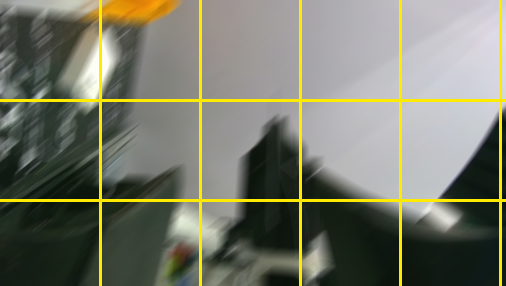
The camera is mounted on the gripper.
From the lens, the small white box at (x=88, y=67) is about 33.6 cm away.
